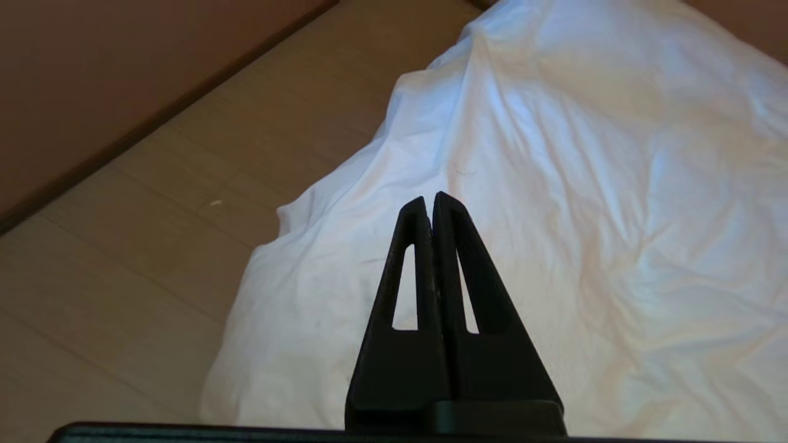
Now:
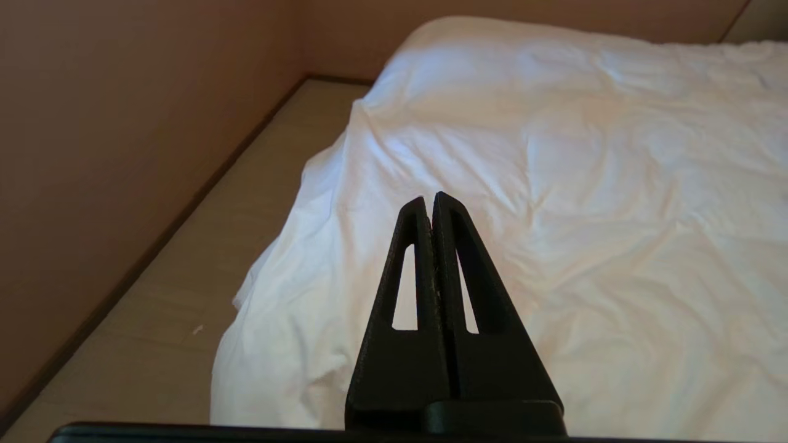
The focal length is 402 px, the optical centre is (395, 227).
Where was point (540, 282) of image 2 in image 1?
[642, 342]
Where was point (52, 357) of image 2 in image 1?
[59, 177]
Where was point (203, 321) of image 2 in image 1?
[222, 197]
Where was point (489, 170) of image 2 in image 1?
[610, 176]
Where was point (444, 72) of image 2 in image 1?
[584, 30]
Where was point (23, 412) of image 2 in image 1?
[19, 223]
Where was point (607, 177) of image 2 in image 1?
[727, 234]
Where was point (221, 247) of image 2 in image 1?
[261, 123]
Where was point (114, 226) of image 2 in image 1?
[157, 59]
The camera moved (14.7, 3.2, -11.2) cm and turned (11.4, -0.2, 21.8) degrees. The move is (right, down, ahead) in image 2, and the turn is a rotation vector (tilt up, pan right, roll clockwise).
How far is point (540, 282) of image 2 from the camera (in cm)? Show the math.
In image 1: (642, 342)
Lens distortion: small
With the camera's turn undone = (642, 342) rotated by (-11.4, 0.2, -21.8) degrees = (700, 323)
Shift in x = 700 - 540 = 160 px
Pixels from centre = 700 - 395 = 305 px
Depth = (focal length * move right - pixels from centre * move ahead) / shift = (402 * 14.7 - 305 * (-11.2)) / 160 = (5909.4 - (-3416)) / 160 = 9325.4 / 160 = 58.3 cm
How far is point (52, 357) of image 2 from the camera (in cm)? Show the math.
In image 1: (59, 177)
Lens distortion: small
With the camera's turn undone = (59, 177) rotated by (-11.4, 0.2, -21.8) degrees = (73, 387)
Shift in y = 387 - 357 = 30 px
Pixels from centre = 387 - 227 = 160 px
Depth = (focal length * move down - pixels from centre * move ahead) / shift = (402 * 3.2 - 160 * (-11.2)) / 30 = (1286.4 - (-1792)) / 30 = 3078.4 / 30 = 102.6 cm
